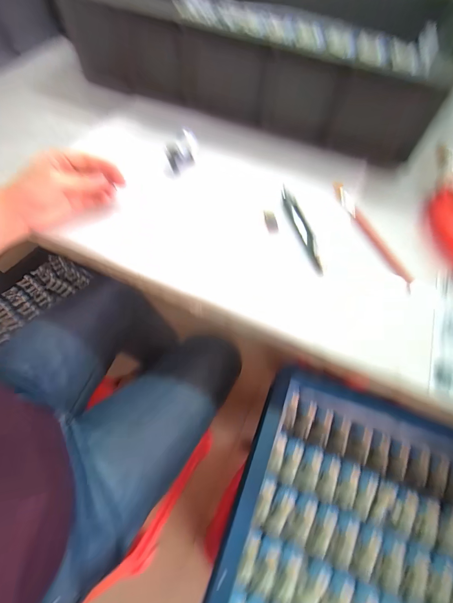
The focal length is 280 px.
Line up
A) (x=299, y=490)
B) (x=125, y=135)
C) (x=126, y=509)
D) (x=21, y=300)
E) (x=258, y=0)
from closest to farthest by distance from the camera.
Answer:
(x=126, y=509) < (x=299, y=490) < (x=125, y=135) < (x=258, y=0) < (x=21, y=300)

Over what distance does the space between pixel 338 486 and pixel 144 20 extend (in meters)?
0.710

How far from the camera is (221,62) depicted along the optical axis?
0.390m

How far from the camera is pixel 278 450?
1.392 feet

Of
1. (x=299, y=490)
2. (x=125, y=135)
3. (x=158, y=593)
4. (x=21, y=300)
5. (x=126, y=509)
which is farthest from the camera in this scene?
(x=21, y=300)

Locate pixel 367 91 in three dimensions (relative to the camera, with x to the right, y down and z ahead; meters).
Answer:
(0.178, -0.265, 0.348)

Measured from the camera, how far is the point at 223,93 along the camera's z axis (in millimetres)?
439

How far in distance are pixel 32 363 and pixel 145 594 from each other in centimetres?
74.4

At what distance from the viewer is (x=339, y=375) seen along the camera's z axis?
282 mm

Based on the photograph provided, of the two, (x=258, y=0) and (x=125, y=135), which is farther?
(x=258, y=0)

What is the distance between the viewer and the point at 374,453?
0.426 meters

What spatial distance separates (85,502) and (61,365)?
0.203 meters

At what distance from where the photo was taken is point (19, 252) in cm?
108.1

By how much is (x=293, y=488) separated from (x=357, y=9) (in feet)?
3.091

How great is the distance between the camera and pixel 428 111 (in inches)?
13.29

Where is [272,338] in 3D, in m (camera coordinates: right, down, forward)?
(0.048, 0.038, 0.288)

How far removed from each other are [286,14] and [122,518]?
3.320ft

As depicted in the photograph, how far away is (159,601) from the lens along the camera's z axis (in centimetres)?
70.8

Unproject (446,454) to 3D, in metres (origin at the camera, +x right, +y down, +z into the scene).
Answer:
(0.329, 0.230, 0.414)

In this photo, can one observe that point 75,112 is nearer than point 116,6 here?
No

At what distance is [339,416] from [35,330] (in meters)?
0.528

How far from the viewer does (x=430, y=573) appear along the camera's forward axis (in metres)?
0.373
